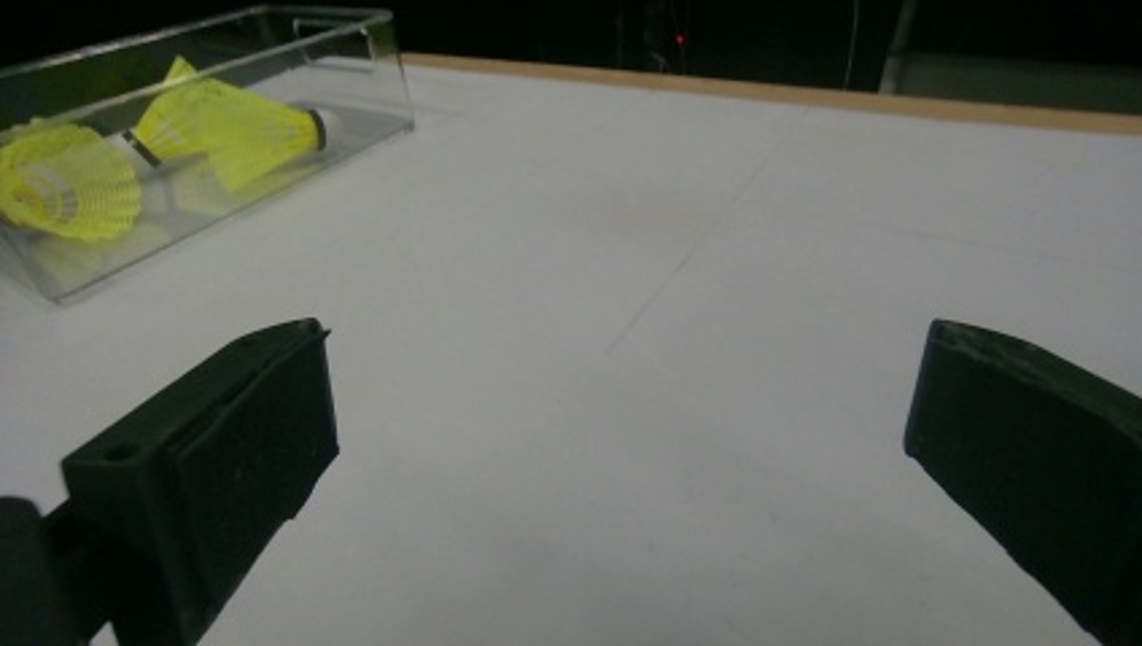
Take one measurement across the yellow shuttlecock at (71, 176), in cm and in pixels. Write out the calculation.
True size ≈ 5.2 cm
Edge pixels: (71, 125), (71, 238)
Size in the image = 238 - 125 = 113 px
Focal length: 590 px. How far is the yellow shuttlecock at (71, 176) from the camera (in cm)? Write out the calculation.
Depth = focal length * true size / size in the image = 590 * 5.2 / 113 = 27.2 cm
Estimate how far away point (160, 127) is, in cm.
28.8
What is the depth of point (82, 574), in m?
0.06
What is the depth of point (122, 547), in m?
0.06
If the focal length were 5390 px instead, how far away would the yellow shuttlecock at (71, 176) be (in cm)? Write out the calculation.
Depth = focal length * true size / size in the image = 5390 * 5.2 / 113 = 248.0 cm
